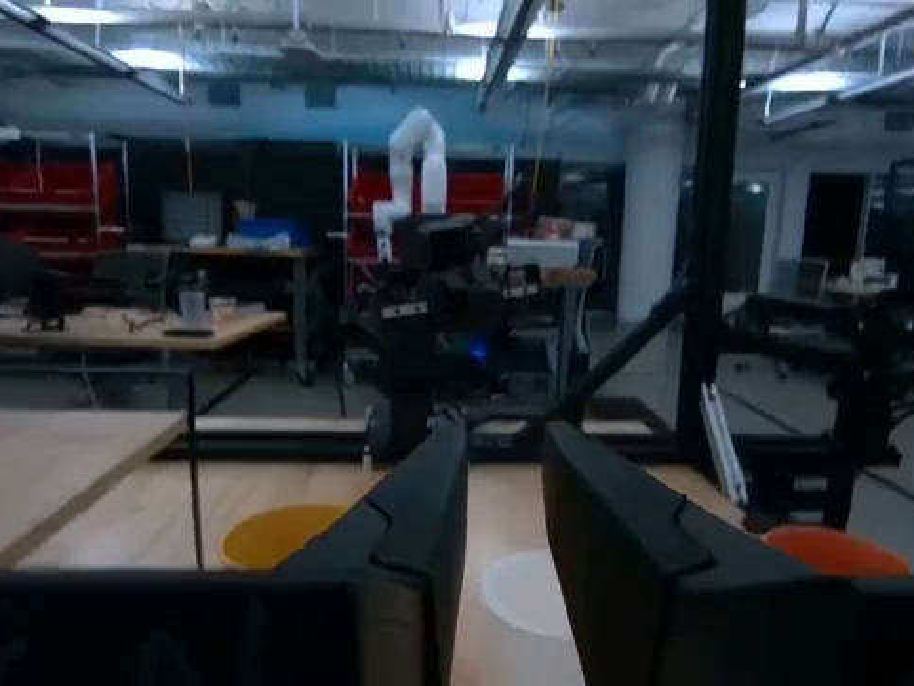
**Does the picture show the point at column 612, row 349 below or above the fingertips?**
above

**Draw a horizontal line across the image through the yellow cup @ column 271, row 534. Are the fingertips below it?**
no

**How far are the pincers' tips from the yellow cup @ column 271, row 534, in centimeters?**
about 29.1 cm

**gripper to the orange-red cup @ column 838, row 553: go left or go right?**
right

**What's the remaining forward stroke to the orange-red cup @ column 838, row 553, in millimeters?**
about 223 mm

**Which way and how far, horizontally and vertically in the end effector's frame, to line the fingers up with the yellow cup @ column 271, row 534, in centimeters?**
left by 12.1 cm, down by 16.9 cm

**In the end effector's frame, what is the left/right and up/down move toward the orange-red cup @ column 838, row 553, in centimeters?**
right by 22.9 cm, down by 19.8 cm

